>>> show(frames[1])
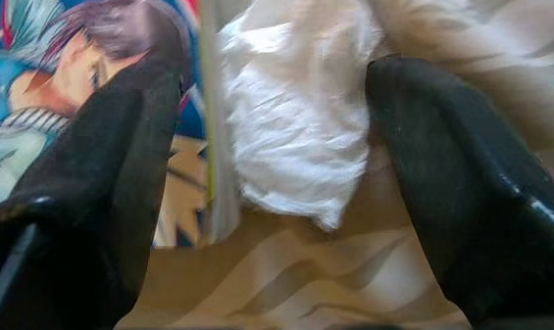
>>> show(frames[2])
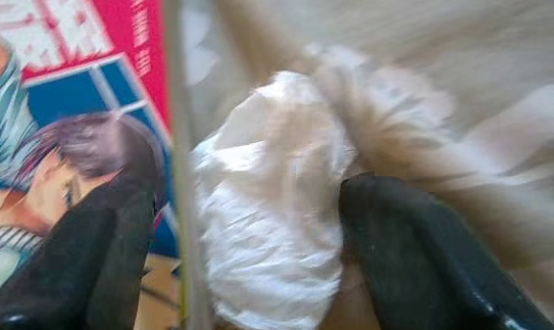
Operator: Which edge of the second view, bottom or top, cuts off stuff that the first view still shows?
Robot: Bottom.
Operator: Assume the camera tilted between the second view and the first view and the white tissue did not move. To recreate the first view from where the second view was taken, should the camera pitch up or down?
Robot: Down.
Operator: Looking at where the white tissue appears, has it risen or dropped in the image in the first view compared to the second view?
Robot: Risen.
